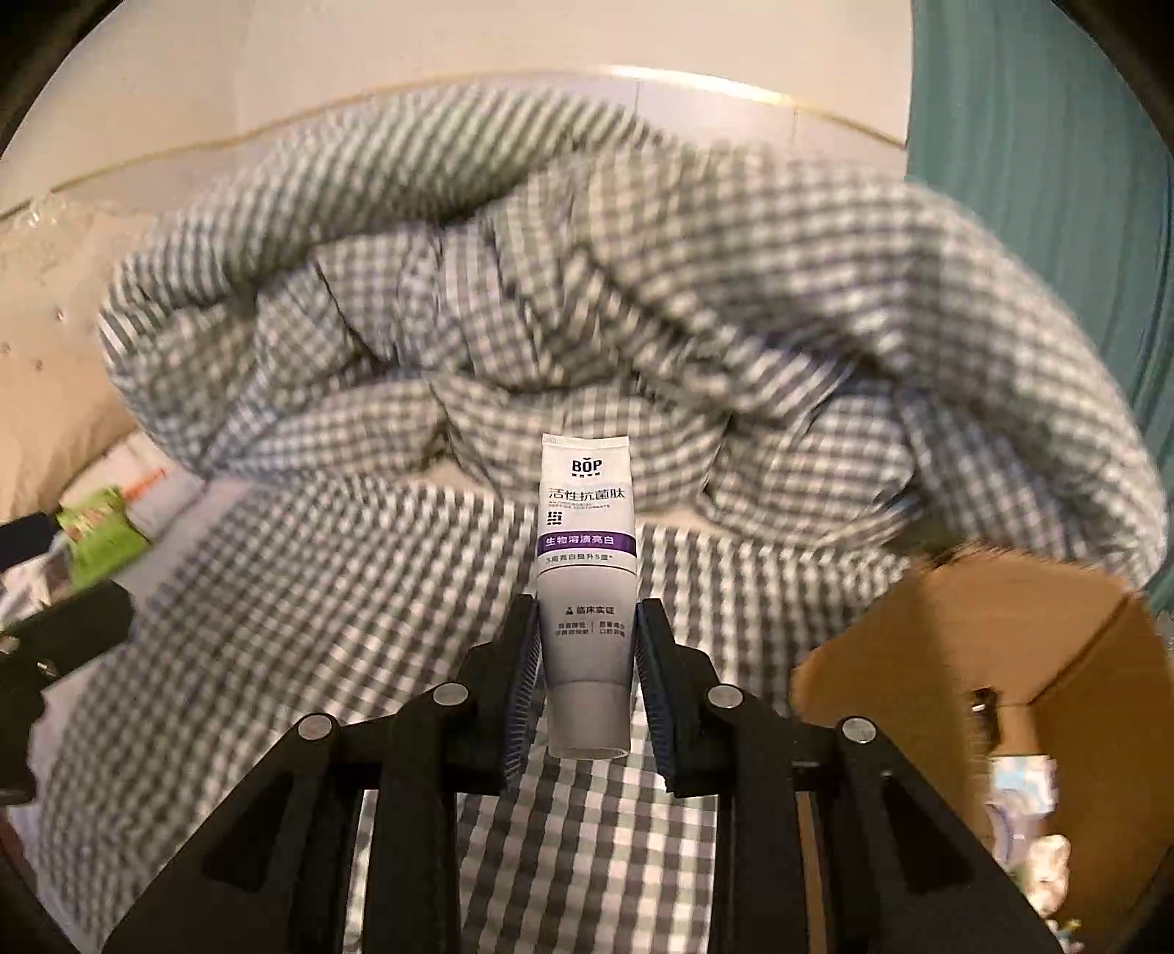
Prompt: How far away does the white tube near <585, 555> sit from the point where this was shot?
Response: about 135 mm

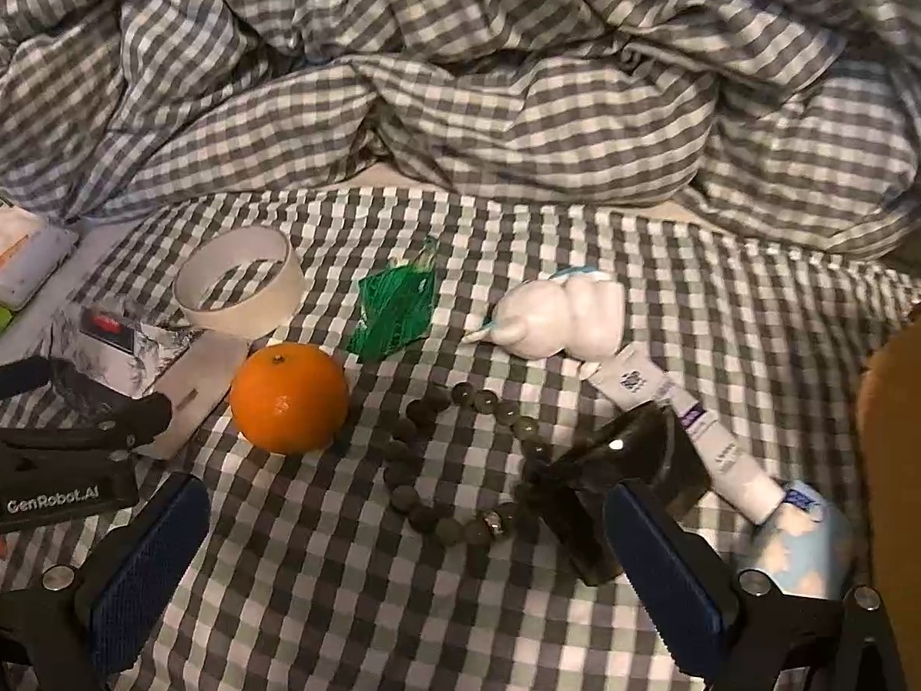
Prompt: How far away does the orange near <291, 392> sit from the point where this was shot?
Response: about 200 mm

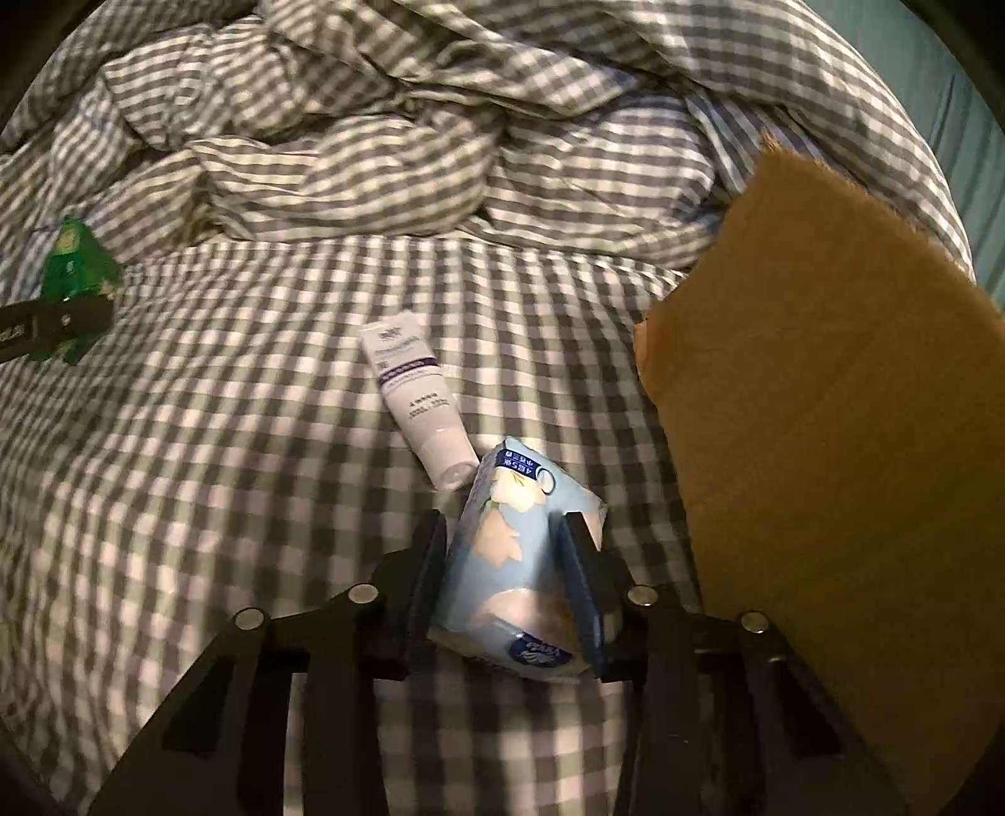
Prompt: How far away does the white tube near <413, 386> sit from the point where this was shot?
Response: about 169 mm

